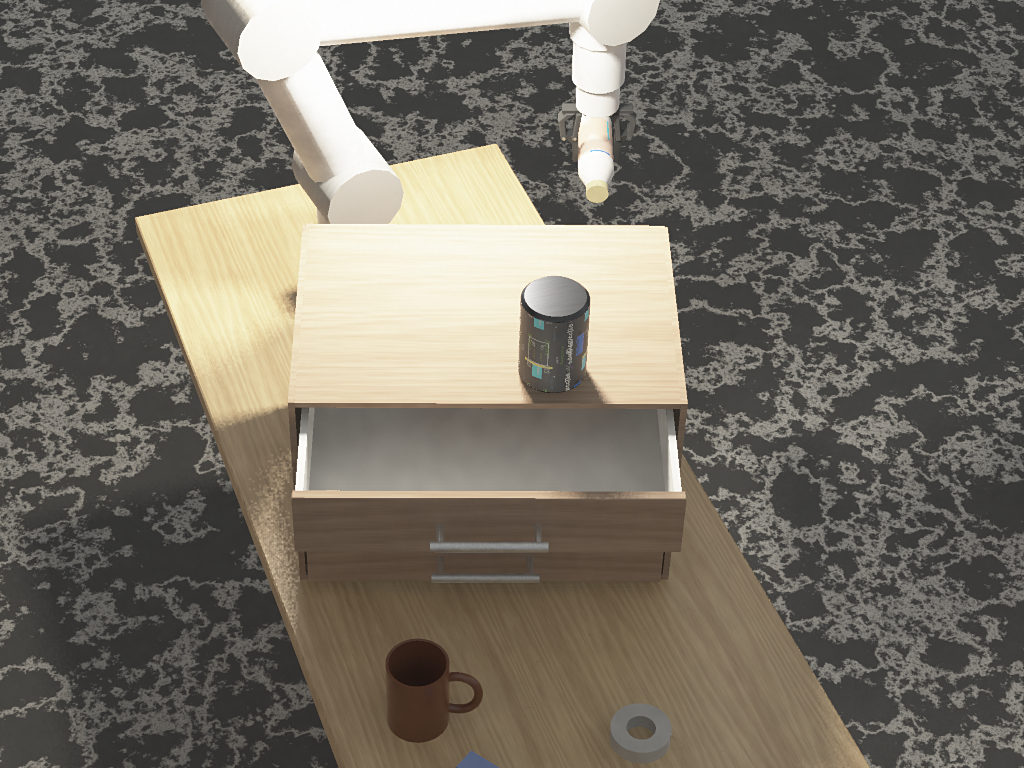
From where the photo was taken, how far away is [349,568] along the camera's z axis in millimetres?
2414

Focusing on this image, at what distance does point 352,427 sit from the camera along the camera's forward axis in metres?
2.350

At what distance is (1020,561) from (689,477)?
100.5 centimetres

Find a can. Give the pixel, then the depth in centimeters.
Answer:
(553,334), 220.4 centimeters

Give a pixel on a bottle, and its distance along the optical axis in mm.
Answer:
(595, 156), 2843 mm

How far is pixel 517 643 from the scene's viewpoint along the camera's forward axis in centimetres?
238.0

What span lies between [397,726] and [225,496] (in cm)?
122.7

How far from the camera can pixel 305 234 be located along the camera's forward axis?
245.3 cm

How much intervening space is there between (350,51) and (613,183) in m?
0.681

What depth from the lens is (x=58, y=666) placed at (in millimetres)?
3168

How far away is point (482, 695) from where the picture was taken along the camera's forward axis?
7.414 ft

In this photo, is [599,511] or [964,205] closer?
[599,511]

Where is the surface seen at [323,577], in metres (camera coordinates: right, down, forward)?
(-0.217, 0.223, 2.424)

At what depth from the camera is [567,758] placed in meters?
2.265

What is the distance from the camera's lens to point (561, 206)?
4.003 meters

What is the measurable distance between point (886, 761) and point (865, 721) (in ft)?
0.248

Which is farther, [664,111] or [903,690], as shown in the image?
[664,111]

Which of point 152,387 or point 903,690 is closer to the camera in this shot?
point 903,690

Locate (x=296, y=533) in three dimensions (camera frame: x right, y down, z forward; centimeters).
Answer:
(-22.5, 15.6, 219.5)
